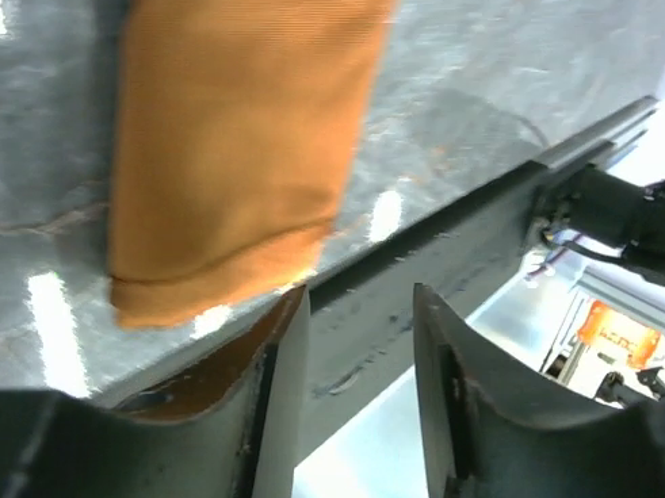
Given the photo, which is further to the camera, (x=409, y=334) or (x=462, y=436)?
(x=409, y=334)

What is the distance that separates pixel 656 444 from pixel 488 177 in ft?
1.057

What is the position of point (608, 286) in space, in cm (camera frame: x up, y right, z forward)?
(-6.0, 44.2, 82.2)

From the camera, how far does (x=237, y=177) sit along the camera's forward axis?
0.145m

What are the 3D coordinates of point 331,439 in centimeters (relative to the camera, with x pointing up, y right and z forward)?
(-11.9, 0.0, 33.6)

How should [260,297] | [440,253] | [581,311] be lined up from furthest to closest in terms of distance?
[581,311]
[440,253]
[260,297]

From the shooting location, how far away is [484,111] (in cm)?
28.6

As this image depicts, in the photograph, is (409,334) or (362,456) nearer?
(409,334)

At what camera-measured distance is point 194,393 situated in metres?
0.077

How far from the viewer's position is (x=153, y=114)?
12.2cm

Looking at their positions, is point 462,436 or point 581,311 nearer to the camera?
point 462,436

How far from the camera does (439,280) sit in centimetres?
35.3

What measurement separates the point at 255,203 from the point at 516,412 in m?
0.104

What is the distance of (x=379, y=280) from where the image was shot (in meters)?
0.288

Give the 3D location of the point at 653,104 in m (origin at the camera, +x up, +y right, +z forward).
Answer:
(0.190, 0.424, 0.664)

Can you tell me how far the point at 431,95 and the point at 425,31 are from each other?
33 mm

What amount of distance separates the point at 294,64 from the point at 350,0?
0.025 metres

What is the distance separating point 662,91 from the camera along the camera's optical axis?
673 millimetres

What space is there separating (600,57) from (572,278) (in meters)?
0.444

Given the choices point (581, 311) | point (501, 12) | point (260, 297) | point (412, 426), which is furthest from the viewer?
point (581, 311)

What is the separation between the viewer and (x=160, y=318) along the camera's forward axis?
0.144 meters

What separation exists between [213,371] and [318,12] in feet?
0.324

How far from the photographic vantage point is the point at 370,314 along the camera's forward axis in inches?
11.69
